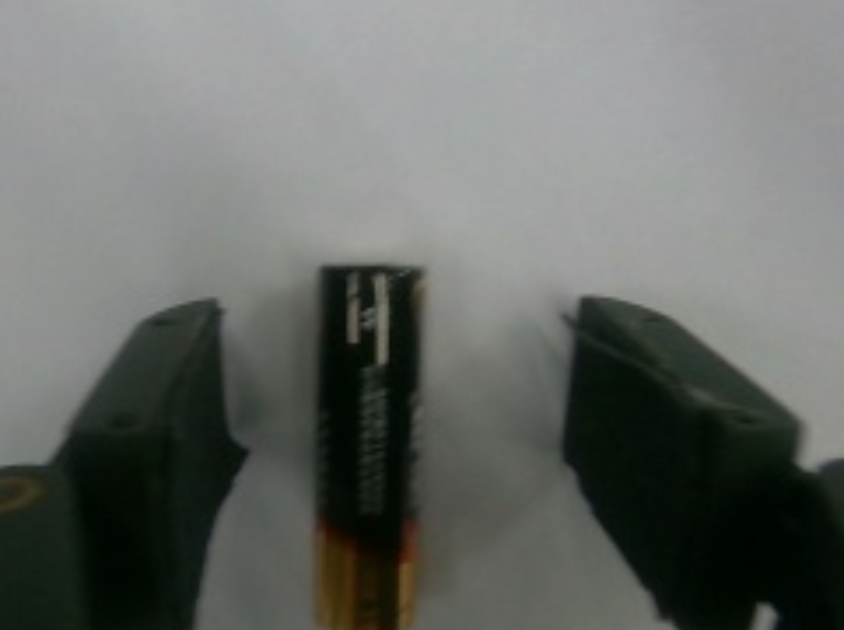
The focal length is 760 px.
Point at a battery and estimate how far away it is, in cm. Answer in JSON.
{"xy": [365, 449], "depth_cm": 10.1}
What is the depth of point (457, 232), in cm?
10.8
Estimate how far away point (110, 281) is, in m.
0.11
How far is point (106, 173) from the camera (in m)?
0.11
